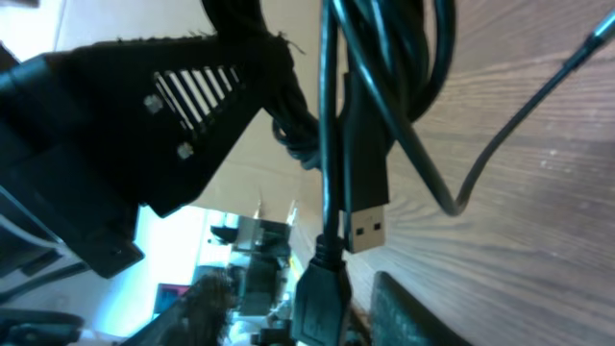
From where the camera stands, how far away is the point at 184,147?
121 mm

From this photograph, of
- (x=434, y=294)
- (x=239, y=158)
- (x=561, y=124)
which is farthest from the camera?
(x=239, y=158)

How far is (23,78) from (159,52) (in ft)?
0.132

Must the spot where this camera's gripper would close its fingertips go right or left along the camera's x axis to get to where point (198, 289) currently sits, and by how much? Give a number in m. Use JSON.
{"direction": "left", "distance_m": 0.026}

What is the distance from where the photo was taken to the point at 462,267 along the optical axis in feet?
1.032

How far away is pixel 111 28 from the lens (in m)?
0.774

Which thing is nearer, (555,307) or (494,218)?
(555,307)

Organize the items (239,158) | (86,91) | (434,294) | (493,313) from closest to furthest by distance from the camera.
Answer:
(86,91) → (493,313) → (434,294) → (239,158)

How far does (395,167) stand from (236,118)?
0.373 metres

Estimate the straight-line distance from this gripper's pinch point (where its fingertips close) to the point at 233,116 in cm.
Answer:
7.7

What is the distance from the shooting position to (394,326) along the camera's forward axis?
0.243 feet

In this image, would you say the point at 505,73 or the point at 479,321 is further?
the point at 505,73

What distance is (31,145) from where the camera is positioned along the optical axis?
0.082 m

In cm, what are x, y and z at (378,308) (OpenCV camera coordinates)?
(2.1, 3.9, 8.8)

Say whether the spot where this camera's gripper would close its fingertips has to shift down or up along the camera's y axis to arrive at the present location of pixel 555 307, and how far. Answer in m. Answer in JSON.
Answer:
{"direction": "down", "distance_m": 0.065}

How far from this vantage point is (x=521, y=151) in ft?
0.911

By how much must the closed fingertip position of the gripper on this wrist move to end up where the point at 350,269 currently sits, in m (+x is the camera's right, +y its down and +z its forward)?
(0.079, 0.136, 0.448)

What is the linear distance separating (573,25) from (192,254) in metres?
3.791

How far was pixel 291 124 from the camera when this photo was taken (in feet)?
0.492

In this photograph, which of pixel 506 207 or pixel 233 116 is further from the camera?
pixel 506 207

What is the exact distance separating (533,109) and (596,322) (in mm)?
166

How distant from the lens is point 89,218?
9.2 cm

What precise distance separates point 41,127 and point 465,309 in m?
0.348

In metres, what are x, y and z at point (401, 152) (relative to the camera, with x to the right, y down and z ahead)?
(0.142, -0.028, 0.462)

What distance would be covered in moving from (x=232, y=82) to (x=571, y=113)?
0.266m

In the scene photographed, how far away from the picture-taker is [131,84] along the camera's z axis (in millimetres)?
106

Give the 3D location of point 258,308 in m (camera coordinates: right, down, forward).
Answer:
(-0.543, 1.588, 3.593)
